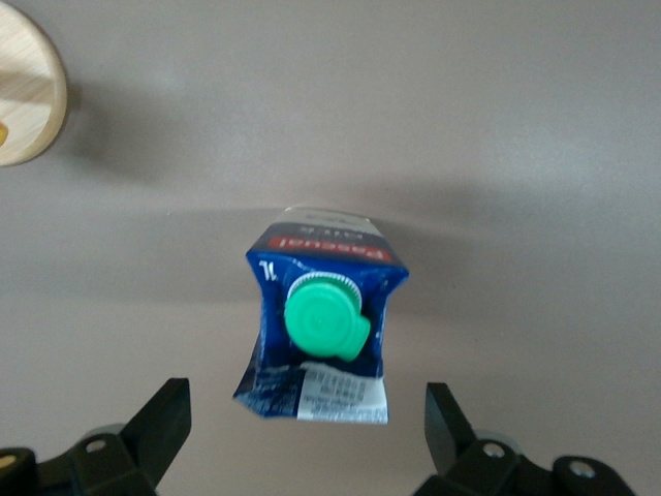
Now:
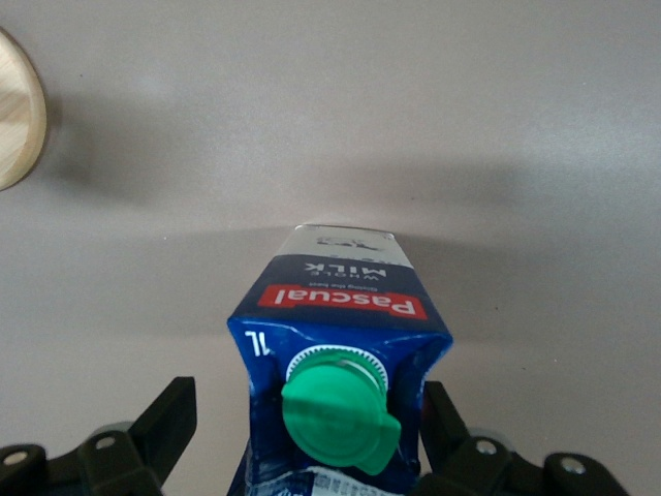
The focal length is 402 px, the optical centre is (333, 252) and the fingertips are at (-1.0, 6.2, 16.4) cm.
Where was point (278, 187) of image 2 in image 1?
[271, 174]
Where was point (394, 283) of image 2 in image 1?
[368, 242]
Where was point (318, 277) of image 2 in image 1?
[310, 235]
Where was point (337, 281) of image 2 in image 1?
[325, 238]
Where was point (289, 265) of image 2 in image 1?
[286, 227]
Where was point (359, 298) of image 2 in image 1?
[342, 247]
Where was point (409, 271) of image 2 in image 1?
[380, 238]
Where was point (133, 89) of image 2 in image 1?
[147, 80]
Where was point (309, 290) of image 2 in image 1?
[304, 240]
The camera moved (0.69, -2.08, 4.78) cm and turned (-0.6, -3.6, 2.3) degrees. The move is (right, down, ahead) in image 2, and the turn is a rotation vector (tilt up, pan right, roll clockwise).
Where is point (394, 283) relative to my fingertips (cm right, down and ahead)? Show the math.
Match in image 1: (368, 242)
Lens distortion: small
Corrected for the turn = (368, 242) rotated by (0.6, 3.6, -2.3) degrees = (393, 236)
Disparity in y = 236 - 283 = -47 px
Pixels from centre = 236 - 252 = -16 px
Depth = (focal length * move down - pixels from centre * move ahead) / disparity = (402 * (-2.08) - (-16) * 4.78) / (-47) = (-836.16 - (-76.48)) / (-47) = -759.68 / (-47) = 16.2 cm
Right of the camera = (x - centre x) * depth / focal length = (394 - 333) * 16.2 / 402 = 2.5 cm
Down from the camera = (y - centre y) * depth / focal length = (283 - 252) * 16.2 / 402 = 1.2 cm
Offset = (right, down, depth) - fingertips = (2.5, 1.2, 16.2) - (-1.0, 6.2, 16.4) = (3.5, -5.0, -0.2) cm
If I closed now, would that point be between the fingertips? no
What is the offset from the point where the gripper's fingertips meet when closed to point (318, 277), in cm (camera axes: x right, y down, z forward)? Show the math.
Match in image 1: (310, 235)
Lens distortion: small
Corrected for the turn = (310, 235) rotated by (0.6, 3.6, -2.3) degrees = (335, 231)
Disparity in y = 231 - 277 = -46 px
Pixels from centre = 231 - 252 = -21 px
Depth = (focal length * move down - pixels from centre * move ahead) / disparity = (402 * (-2.08) - (-21) * 4.78) / (-46) = (-836.16 - (-100.38)) / (-46) = -735.78 / (-46) = 16.0 cm
Right of the camera = (x - centre x) * depth / focal length = (318 - 333) * 16.0 / 402 = -0.6 cm
Down from the camera = (y - centre y) * depth / focal length = (277 - 252) * 16.0 / 402 = 1.0 cm
Offset = (right, down, depth) - fingertips = (-0.6, 1.0, 16.0) - (-1.0, 6.2, 16.4) = (0.4, -5.2, -0.4) cm
If I closed now, would that point be between the fingertips? no
